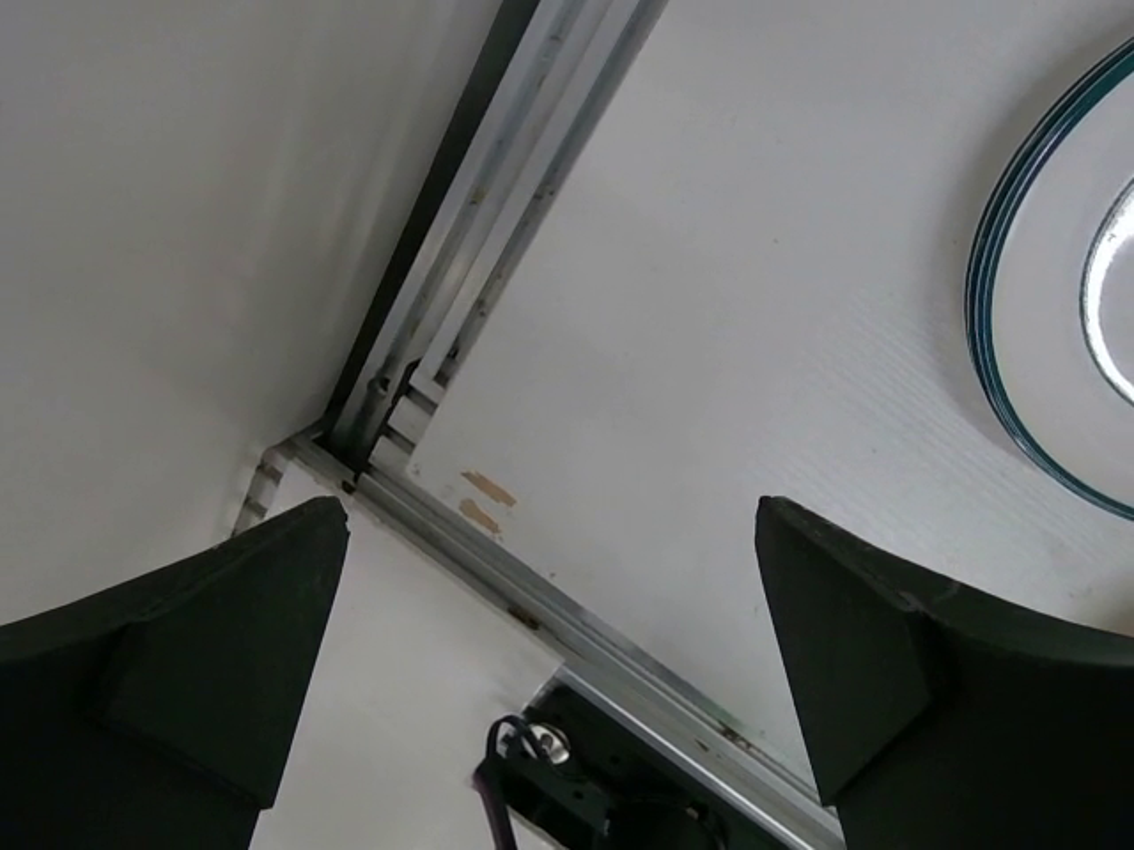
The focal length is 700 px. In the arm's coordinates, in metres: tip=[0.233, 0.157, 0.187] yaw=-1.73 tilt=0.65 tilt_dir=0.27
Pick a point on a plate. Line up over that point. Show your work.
Plate: pixel (1049, 287)
Going straight down, the gripper lands at: (677, 355)
Gap right in the picture ~ 0.136 m
Gap up in the picture ~ 0.034 m
Picture right, in the arm's axes = (cos(yaw), sin(yaw)) = (cos(-1.73), sin(-1.73)) = (-0.159, -0.987)
Picture up, in the arm's axes = (-sin(yaw), cos(yaw)) = (0.987, -0.159)
Move = gap right * picture right + gap up * picture up = 0.136 * (-0.159, -0.987) + 0.034 * (0.987, -0.159) = (0.012, -0.140) m
Target = tip + move = (0.233, 0.157) + (0.012, -0.140) = (0.245, 0.017) m
Distance to move = sqrt(0.012**2 + (-0.140)**2) = 0.141 m
Lined up before moving (within 0.02 m)? 0.141 >= 0.02, so no
